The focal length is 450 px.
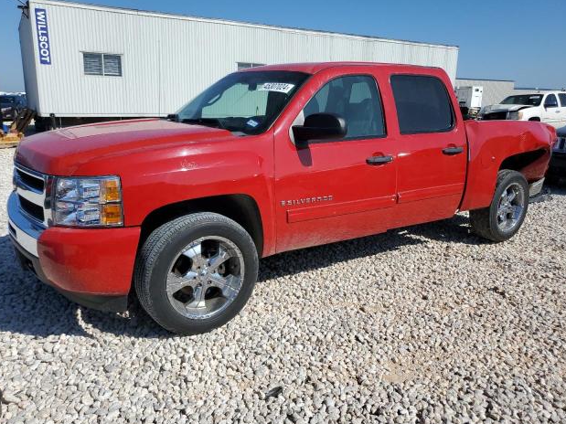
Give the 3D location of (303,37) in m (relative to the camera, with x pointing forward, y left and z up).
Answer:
(17.66, -0.78, 6.79)

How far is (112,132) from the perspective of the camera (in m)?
3.32

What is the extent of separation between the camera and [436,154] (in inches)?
165

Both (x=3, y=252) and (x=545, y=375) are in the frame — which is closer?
(x=545, y=375)

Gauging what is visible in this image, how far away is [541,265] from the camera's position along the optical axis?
4.63 metres

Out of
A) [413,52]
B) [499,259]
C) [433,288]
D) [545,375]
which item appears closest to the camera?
[545,375]

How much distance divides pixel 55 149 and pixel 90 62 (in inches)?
541

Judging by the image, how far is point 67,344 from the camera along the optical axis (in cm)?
306

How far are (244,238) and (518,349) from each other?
6.60ft

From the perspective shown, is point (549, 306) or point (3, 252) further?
point (3, 252)

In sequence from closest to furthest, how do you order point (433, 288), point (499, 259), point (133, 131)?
point (133, 131), point (433, 288), point (499, 259)

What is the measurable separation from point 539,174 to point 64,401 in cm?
555

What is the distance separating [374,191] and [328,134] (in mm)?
832

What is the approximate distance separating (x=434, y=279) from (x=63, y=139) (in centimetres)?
333

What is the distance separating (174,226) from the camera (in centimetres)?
292

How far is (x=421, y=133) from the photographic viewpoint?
13.6 ft

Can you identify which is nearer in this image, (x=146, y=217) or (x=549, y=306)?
(x=146, y=217)

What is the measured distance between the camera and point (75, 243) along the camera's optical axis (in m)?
2.65

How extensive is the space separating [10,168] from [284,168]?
9.15 m

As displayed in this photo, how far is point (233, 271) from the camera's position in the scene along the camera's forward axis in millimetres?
3247

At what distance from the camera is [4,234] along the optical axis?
515cm

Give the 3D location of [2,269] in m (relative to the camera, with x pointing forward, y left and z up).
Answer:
(4.21, 2.60, -0.53)

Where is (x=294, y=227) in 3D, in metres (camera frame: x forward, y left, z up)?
(3.48, -0.09, -0.12)
